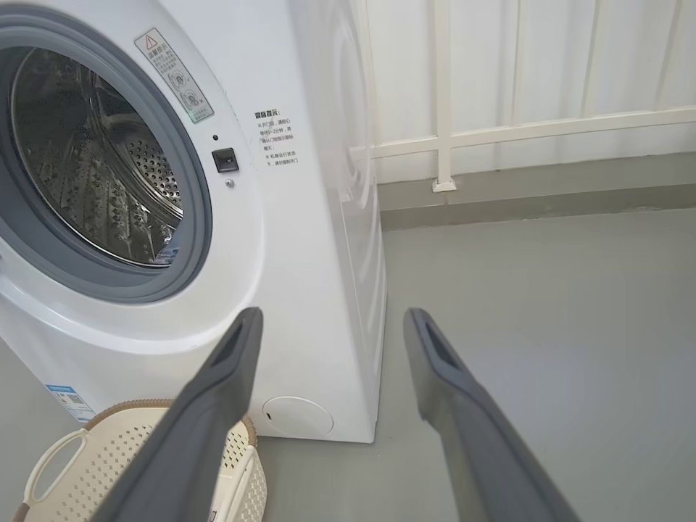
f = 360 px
- What distance separates the point at x=31, y=119 from the camera? (Unit: inches) Return JSON.
- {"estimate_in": 17.8}
- What margin of depth does the point at x=309, y=264 have over the point at x=218, y=57? (Unit: inches) Return JSON.
- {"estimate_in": 3.6}
- What's the range from the camera to the point at x=407, y=161? (Unit: inches) Return JSON.
- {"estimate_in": 45.3}
